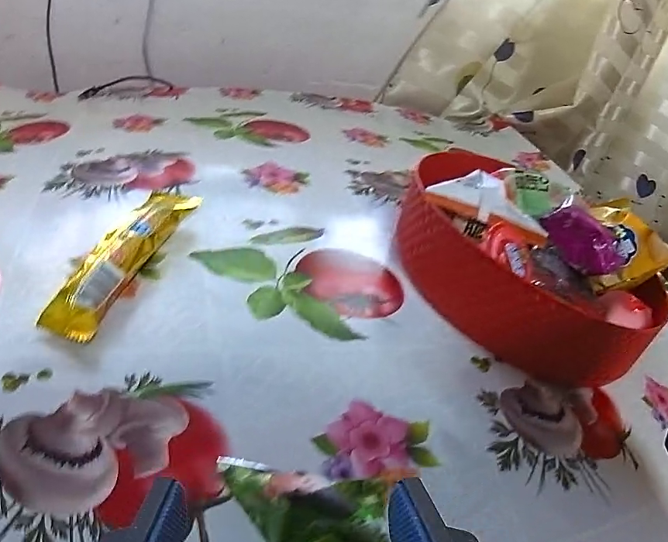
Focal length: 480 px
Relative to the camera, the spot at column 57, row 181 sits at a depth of 32.4 centimeters.
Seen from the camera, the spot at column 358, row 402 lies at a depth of 22.0 centimeters.
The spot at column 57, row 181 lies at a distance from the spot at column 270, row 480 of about 30.1 centimeters.
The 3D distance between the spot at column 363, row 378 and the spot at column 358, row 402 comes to 1.6 centimeters.
